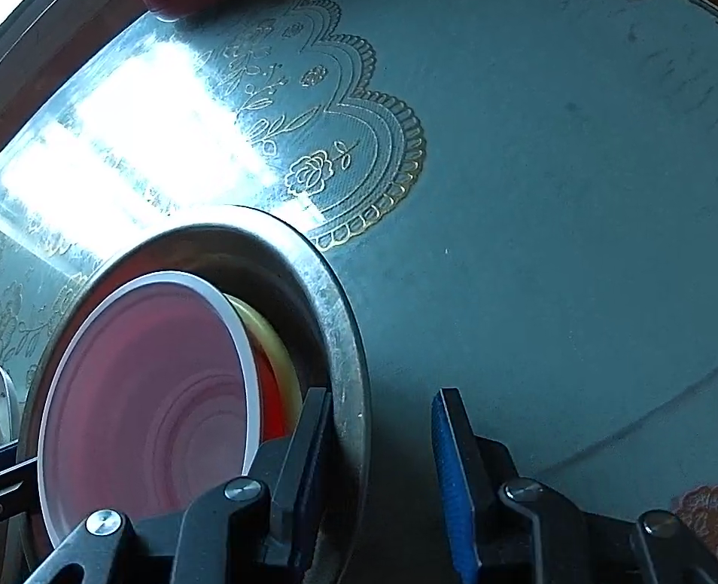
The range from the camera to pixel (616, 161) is 171 millimeters.
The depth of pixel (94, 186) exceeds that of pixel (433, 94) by 150 millimeters.
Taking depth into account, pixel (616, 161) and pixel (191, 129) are 308 millimeters apart.
